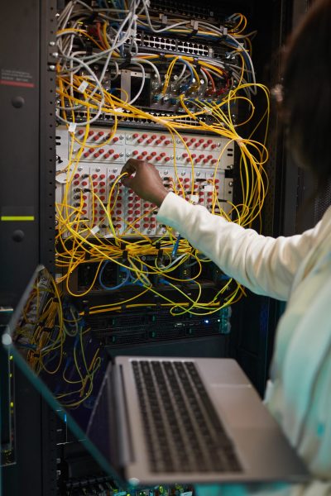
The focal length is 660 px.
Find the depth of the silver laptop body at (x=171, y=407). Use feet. 3.8 ft or so.
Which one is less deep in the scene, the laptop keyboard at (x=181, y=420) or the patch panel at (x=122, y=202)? The laptop keyboard, I think.
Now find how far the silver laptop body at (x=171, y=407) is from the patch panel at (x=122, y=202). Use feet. Close to 2.6 ft.
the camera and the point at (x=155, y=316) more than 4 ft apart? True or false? True.
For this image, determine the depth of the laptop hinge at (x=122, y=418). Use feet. 3.6 ft from the camera.
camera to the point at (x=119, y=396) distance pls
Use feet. Close to 3.8 ft.
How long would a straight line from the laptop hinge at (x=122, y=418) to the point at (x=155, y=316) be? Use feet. Looks like 2.8 ft.
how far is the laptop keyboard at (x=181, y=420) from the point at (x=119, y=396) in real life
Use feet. ~0.4 ft
